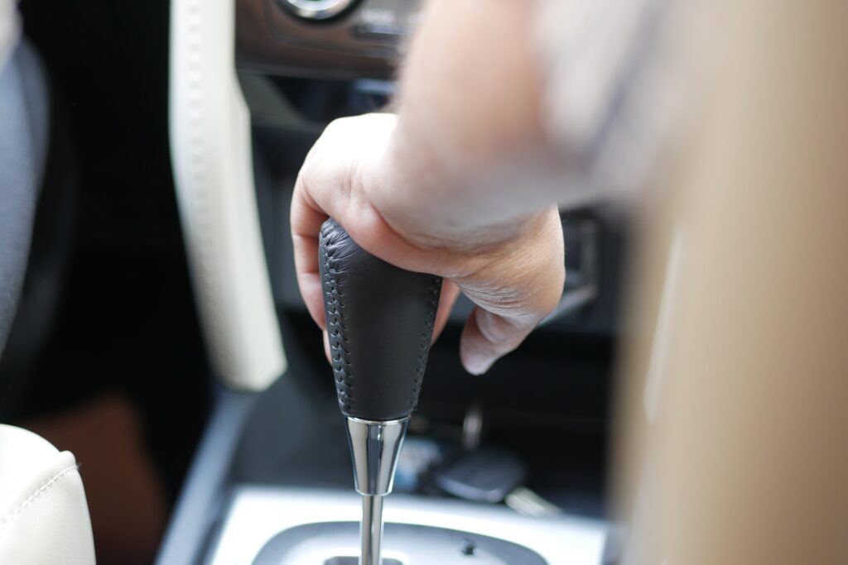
Quick one: depth of the chrome collar of shift lever? 52.9 centimetres
Need depth of the black leather gear knob at pixel (374, 327) from the camera. 49.8 centimetres
How much distance lies between the car key at pixel (491, 481) and the black leather gear knob at pixel (374, 327), point to point? 31.8 centimetres
Distance of the car key at pixel (491, 481) from the lens? 79.3 centimetres
Distance from the chrome collar of shift lever at pixel (375, 453) to pixel (725, 311)? 24.5 centimetres
